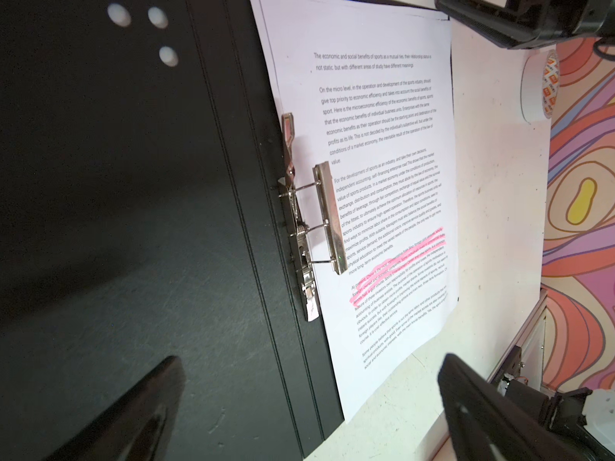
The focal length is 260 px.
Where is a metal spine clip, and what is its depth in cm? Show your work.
Position in the image: (298, 228)
Edges: (285, 219), (337, 209)
Apparent span = sqrt((337 - 285)^2 + (219 - 209)^2) = 53 px
True span: about 3.5 cm
Distance = focal length * true span / apparent span = 260 * 3.5 / 53 = 17.2 cm
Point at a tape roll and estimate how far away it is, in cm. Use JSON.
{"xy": [539, 85], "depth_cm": 37.0}
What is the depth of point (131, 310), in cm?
12.4
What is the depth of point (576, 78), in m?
0.490
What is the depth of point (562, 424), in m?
0.364
